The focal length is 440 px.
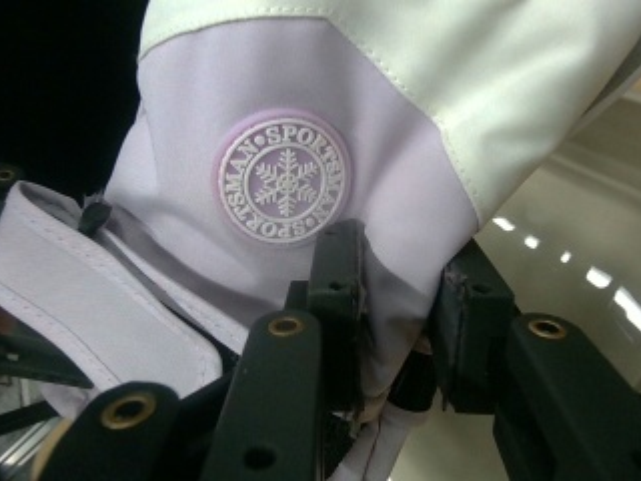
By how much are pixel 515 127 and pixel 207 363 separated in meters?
0.07

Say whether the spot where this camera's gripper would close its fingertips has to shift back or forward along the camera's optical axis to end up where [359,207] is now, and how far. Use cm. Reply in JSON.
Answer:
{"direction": "back", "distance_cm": 2.5}

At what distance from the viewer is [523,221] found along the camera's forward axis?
0.25m

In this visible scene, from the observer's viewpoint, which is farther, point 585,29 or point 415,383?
point 415,383

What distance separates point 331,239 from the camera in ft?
0.27

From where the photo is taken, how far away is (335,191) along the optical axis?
8.4cm

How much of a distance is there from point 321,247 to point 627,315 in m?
0.20

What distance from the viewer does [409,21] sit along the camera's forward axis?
2.99 inches

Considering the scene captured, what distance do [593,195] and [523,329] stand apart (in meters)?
0.22

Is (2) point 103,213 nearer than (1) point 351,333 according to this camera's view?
No

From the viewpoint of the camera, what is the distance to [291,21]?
7.6cm

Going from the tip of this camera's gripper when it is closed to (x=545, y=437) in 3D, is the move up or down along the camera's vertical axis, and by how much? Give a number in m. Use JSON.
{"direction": "down", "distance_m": 0.019}

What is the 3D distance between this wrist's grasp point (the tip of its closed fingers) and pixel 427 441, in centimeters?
15.2

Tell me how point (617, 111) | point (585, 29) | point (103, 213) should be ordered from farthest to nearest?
1. point (617, 111)
2. point (103, 213)
3. point (585, 29)

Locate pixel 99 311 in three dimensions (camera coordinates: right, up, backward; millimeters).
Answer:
(-44, -14, -89)

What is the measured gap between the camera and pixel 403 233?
0.268ft

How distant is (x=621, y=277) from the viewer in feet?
0.70

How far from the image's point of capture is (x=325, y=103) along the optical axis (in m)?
0.08

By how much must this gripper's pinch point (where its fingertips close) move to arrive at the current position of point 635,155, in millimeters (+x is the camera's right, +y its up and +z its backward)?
(155, 53, -112)

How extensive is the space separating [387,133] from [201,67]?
3.5 centimetres

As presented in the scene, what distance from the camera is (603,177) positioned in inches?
9.48

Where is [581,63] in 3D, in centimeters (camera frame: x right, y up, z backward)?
(4.4, 3.0, -7.0)

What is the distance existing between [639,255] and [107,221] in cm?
24.2

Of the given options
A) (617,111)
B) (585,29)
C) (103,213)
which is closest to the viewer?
(585,29)

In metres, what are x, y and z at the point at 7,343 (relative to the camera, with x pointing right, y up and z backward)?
(-0.082, -0.027, -0.119)

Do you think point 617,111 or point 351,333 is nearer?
point 351,333

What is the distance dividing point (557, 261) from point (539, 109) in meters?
0.19
